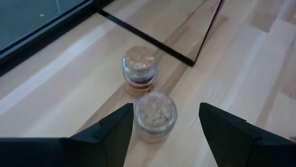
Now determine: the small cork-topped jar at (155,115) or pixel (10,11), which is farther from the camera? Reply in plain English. Pixel (10,11) is more distant.
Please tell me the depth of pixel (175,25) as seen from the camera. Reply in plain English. The camera is 26.5 cm from pixel (175,25).
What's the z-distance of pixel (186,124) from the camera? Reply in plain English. 18.0 cm or so.
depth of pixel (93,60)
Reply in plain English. That's 22.3 cm.
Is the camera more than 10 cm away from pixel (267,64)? Yes.
